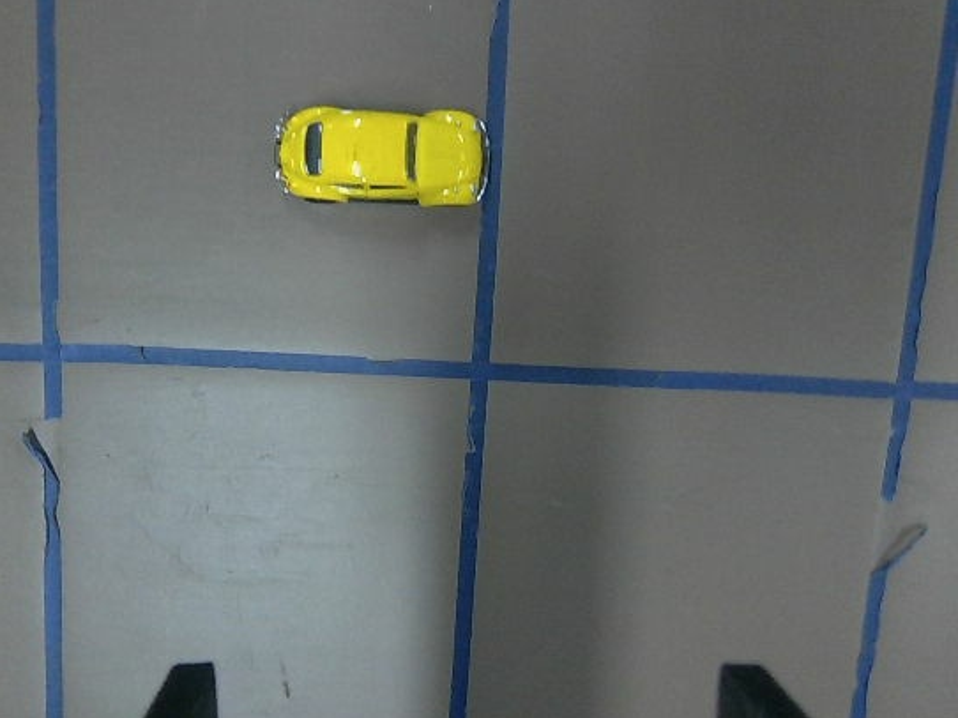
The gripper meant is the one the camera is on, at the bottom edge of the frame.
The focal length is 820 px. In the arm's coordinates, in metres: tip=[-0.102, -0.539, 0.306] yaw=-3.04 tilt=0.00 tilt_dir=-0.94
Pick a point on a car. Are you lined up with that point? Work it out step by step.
Car: at (334, 152)
Where the gripper would land: (420, 435)
Offset right in the picture ≈ -0.045 m
Offset up in the picture ≈ 0.153 m
Picture right, in the arm's axes = (cos(yaw), sin(yaw)) = (cos(-3.04), sin(-3.04)) = (-0.995, -0.101)
Picture up, in the arm's axes = (-sin(yaw), cos(yaw)) = (0.101, -0.995)
Move = offset right × picture right + offset up × picture up = -0.045 × (-0.995, -0.101) + 0.153 × (0.101, -0.995) = (0.060, -0.148) m
Target = tip + move = (-0.102, -0.539) + (0.060, -0.148) = (-0.042, -0.687) m
Distance to move = √(0.060² + (-0.148)²) = 0.160 m
Lined up (within 0.02 m)? 0.160 ≥ 0.02, so no
